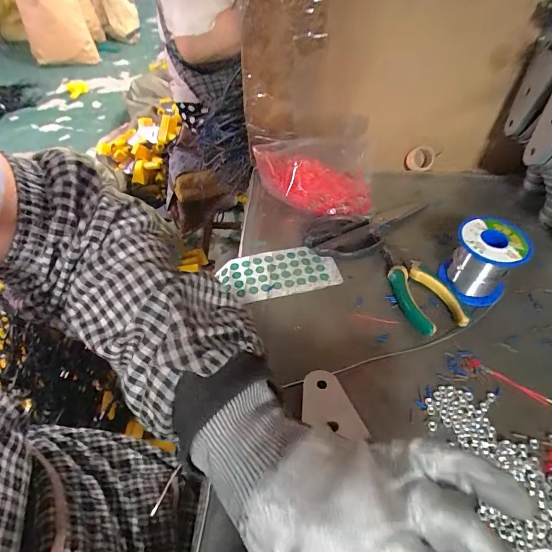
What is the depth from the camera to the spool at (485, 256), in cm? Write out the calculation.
Opposite edges: (517, 226), (458, 300)
Real size across the line of sight ≈ 9.3 cm
Size in the image = √((517 - 458)² + (300 - 226)²) = 95 px
Focal length ≈ 380 px
Distance from the camera = focal length × real size / size in the image = 380 × 9.3 / 95 = 37.2 cm
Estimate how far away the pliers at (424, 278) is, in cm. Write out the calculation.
Opposite edges: (382, 242), (466, 326)
Real size across the line of sight ≈ 11.8 cm
Size in the image = √((466 - 382)² + (326 - 242)²) = 119 px
Distance from the camera = focal length × real size / size in the image = 380 × 11.8 / 119 = 37.7 cm
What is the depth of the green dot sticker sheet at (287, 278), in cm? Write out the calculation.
Opposite edges: (222, 285), (335, 262)
Real size across the line of sight ≈ 12.1 cm
Size in the image = √((335 - 222)² + (285 - 262)²) = 115 px
Distance from the camera = focal length × real size / size in the image = 380 × 12.1 / 115 = 40.0 cm
